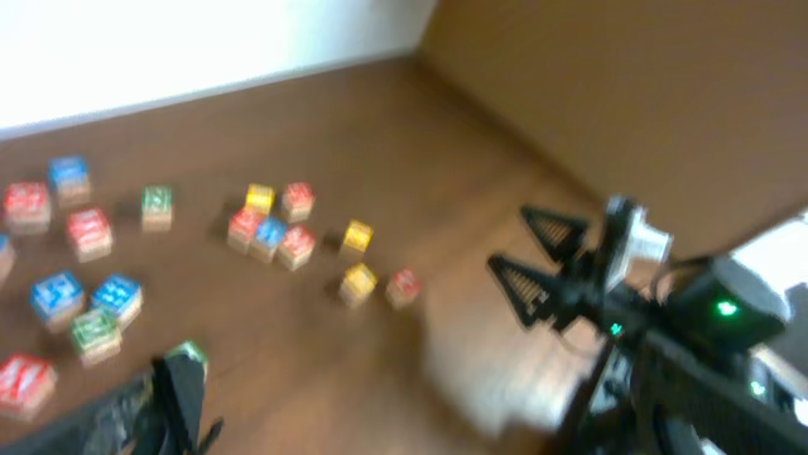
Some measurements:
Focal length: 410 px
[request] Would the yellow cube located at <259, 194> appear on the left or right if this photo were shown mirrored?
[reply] Right
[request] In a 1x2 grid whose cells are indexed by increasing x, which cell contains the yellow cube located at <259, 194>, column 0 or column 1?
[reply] Column 0
